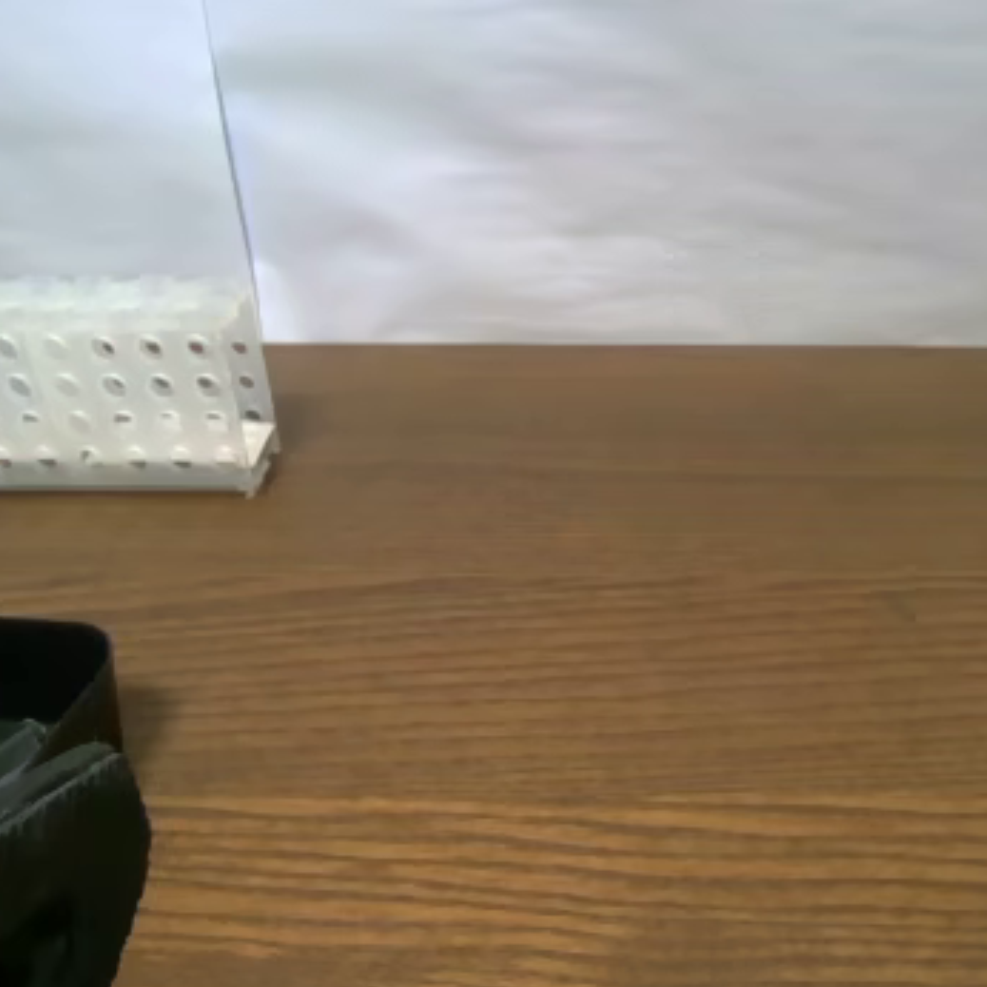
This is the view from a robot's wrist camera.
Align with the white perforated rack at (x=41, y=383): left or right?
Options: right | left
left
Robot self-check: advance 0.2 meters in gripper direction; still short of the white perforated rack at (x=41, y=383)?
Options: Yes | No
Yes
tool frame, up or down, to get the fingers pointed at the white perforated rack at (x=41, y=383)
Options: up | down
down
